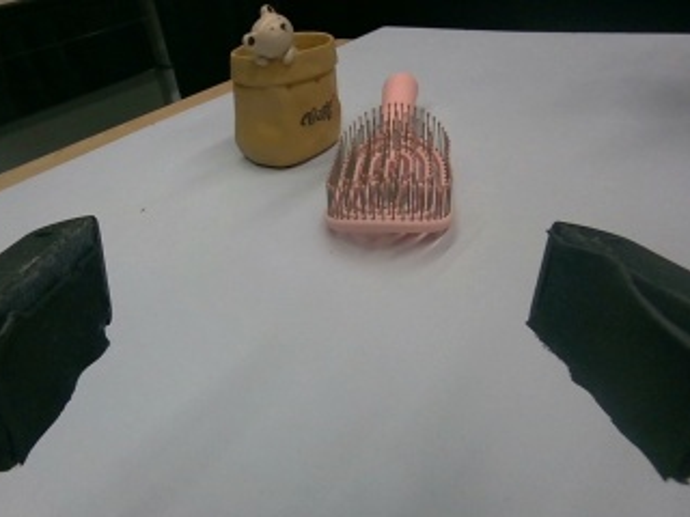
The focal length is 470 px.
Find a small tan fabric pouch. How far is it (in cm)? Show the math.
Pixel: (283, 100)
Opposite edges: (234, 88), (335, 83)
Apparent size = sqrt((335 - 234)^2 + (88 - 83)^2) = 101 px
True size ≈ 7.3 cm
Depth = focal length * true size / apparent size = 470 * 7.3 / 101 = 34.0 cm
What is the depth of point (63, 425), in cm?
18.8
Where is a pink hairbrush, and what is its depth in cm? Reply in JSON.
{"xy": [391, 171], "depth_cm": 26.5}
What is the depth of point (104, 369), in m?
0.210
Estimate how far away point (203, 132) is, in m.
0.439
